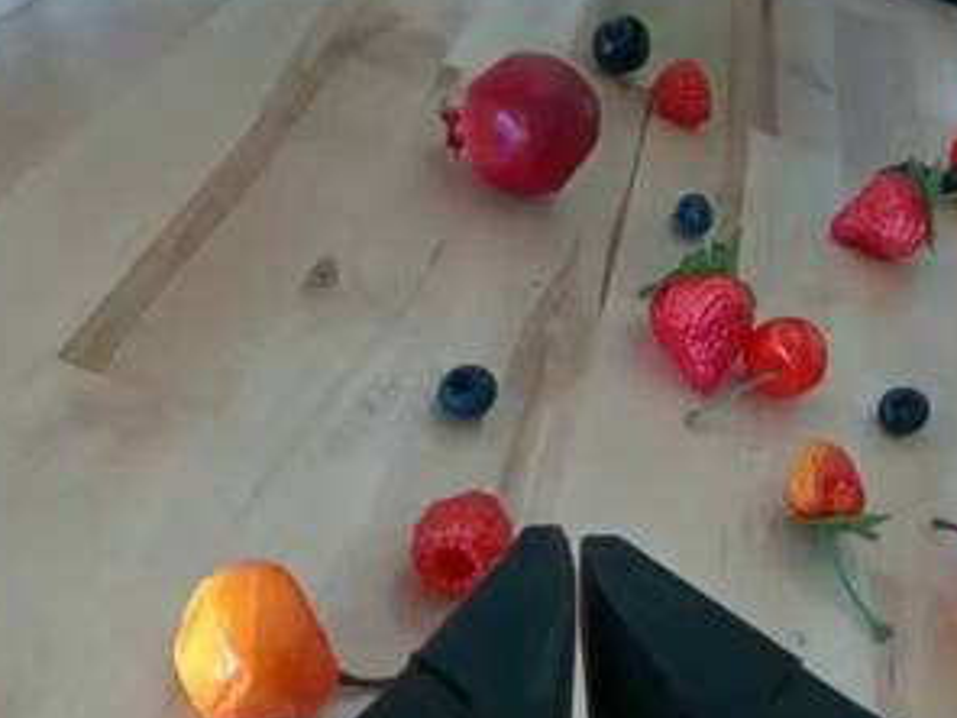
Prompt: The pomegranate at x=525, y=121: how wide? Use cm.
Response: 4.8 cm wide.

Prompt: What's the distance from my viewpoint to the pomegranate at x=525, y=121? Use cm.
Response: Maybe 36.0 cm.

